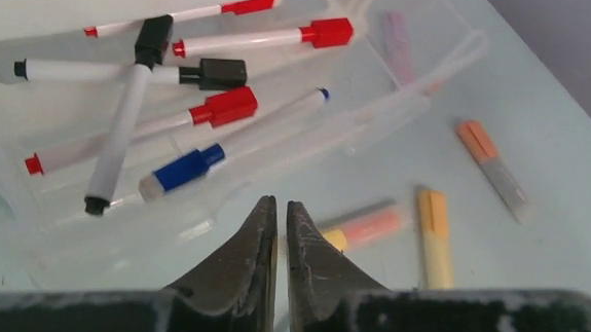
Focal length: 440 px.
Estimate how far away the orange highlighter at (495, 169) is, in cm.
43.6
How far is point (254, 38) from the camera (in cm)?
23.6
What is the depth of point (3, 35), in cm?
14.5
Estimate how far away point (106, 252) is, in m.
0.309
